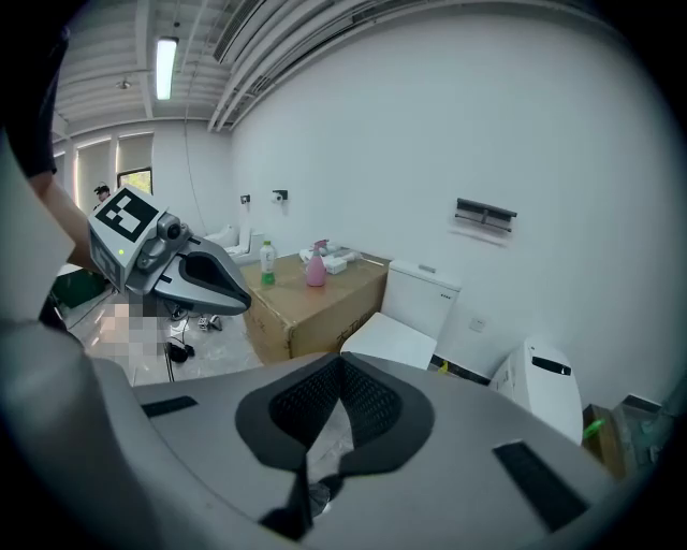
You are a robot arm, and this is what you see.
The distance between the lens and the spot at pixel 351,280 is 79.3 centimetres.
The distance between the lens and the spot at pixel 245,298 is 17.1 centimetres.
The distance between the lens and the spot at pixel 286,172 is 154.0 centimetres.
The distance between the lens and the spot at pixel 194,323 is 117.6 centimetres.
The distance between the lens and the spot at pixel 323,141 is 113.8 centimetres.
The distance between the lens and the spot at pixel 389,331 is 76.5 centimetres.
